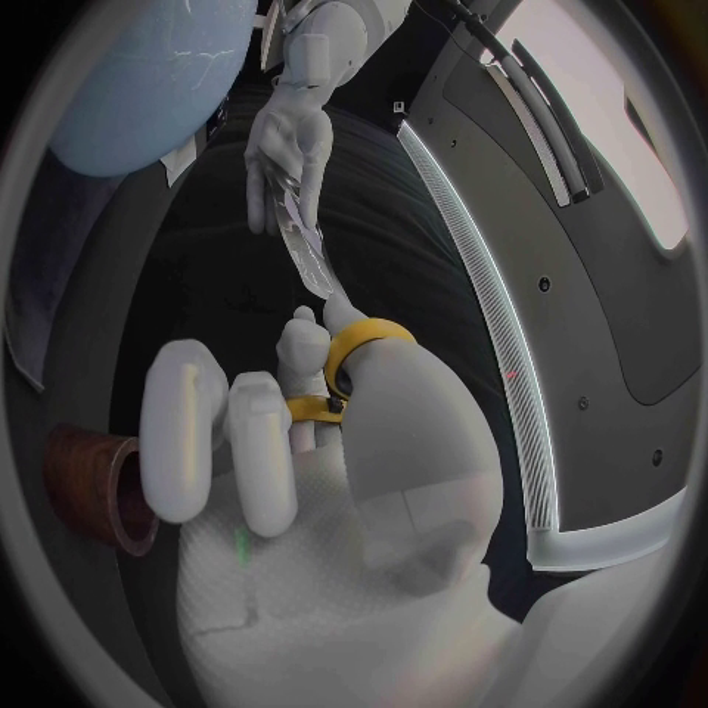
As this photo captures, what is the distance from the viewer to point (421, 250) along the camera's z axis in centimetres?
122.5

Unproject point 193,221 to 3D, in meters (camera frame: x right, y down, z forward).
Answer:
(-0.629, -0.426, 0.595)

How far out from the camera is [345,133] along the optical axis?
4.793 ft

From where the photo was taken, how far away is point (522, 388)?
3.370 ft

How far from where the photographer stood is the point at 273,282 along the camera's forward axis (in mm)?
648

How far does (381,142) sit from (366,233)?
1.595m

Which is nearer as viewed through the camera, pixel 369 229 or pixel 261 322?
pixel 261 322

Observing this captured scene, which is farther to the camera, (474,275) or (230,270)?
(474,275)

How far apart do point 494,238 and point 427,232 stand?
559mm

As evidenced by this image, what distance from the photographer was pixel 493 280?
1261 mm

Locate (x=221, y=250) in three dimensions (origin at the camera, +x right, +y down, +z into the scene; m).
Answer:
(-0.466, -0.303, 0.606)

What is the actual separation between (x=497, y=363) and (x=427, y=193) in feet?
4.867

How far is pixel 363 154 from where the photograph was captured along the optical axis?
1.413 m

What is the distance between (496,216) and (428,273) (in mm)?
797

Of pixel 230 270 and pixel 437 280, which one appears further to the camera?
pixel 437 280

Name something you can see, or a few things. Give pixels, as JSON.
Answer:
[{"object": "scissor handle", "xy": [365, 350]}]

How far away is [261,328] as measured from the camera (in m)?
0.579

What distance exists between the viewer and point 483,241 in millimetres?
1305
